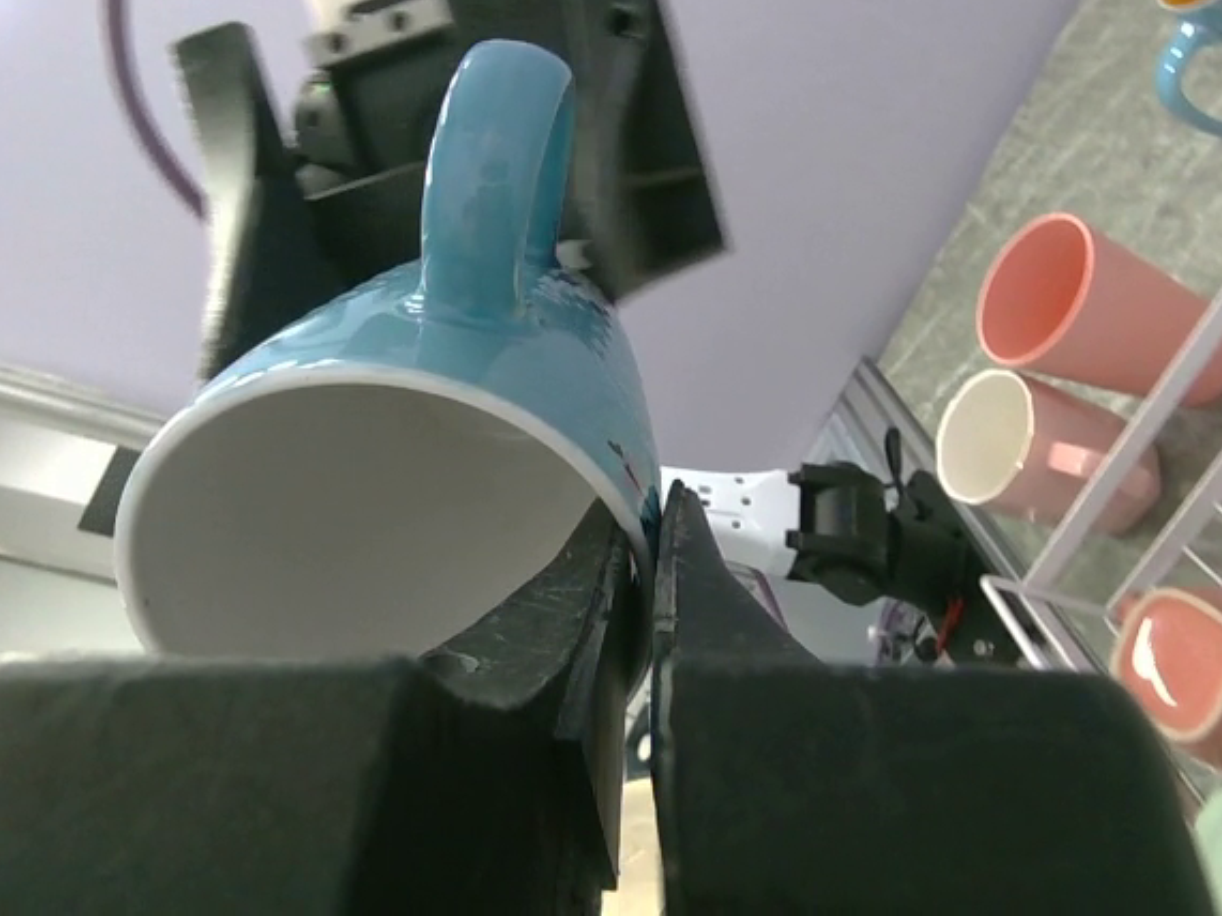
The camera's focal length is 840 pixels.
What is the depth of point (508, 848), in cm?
5.4
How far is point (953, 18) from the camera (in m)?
0.74
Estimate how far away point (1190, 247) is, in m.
0.53
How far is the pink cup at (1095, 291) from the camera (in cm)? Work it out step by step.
Actual size ≈ 7.6 cm
Edges: (1045, 373), (1123, 247)
Apparent size = sqrt((1123 - 1045)^2 + (373 - 247)^2) = 148 px
Distance from the camera = focal length * actual size / apparent size = 840 * 7.6 / 148 = 43.1 cm
